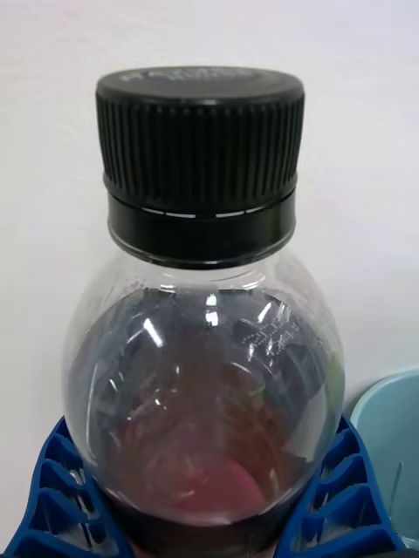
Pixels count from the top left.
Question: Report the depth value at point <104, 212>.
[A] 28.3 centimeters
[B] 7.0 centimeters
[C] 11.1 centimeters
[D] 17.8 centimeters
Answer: D

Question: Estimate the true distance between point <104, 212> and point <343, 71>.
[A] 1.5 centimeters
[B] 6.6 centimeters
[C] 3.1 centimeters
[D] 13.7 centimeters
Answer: D

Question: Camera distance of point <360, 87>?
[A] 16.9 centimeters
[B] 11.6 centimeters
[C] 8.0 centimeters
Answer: A

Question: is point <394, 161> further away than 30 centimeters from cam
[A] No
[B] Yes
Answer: A

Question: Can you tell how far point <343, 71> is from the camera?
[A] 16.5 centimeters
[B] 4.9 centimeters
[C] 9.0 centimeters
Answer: A

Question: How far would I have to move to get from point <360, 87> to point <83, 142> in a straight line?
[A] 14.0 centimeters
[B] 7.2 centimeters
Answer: A

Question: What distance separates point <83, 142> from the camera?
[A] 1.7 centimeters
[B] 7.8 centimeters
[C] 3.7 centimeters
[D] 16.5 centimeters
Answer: D

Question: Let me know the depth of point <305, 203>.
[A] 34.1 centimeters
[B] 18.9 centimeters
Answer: B

